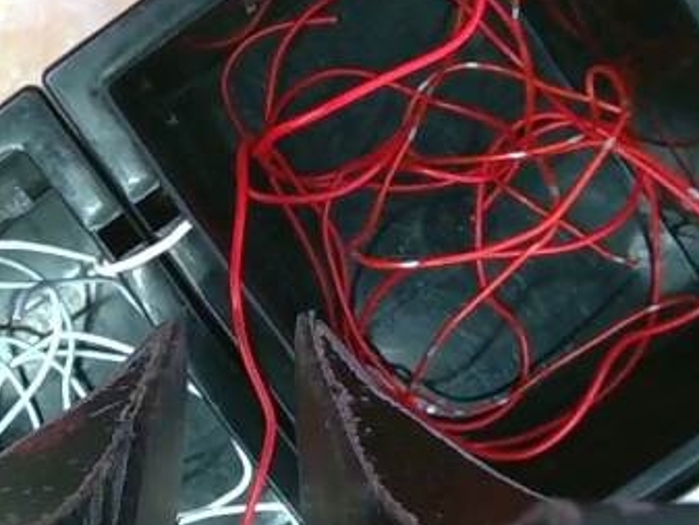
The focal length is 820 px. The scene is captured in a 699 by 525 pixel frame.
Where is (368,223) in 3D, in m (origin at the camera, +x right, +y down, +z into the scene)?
(0.005, -0.011, 0.236)

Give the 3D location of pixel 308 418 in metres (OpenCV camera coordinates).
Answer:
(-0.007, 0.023, 0.124)

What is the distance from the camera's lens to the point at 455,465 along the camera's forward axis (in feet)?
0.287

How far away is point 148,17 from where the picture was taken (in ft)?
0.494

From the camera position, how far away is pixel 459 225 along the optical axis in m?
0.241

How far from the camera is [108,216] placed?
0.157 metres

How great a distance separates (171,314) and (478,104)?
0.118 m

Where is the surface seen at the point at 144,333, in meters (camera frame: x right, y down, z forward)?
(-0.060, 0.020, 0.232)

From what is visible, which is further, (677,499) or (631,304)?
(631,304)

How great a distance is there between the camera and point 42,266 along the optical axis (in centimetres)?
21.6

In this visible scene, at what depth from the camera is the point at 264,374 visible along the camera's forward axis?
0.539 feet

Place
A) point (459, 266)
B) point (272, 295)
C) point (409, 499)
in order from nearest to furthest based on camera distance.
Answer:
1. point (409, 499)
2. point (272, 295)
3. point (459, 266)

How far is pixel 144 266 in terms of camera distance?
15.8 cm

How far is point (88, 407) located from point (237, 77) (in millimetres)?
147

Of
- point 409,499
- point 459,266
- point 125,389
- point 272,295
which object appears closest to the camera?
point 409,499

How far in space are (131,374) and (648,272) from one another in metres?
0.181

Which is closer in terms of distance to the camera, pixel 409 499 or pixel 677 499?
pixel 409 499

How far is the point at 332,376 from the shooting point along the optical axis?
0.374 ft

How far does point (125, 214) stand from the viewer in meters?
0.157

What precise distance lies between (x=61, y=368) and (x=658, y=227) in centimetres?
17.7

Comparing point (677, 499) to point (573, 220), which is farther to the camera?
point (573, 220)

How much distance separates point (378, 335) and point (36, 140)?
0.123m

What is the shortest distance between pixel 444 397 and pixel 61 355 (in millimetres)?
114
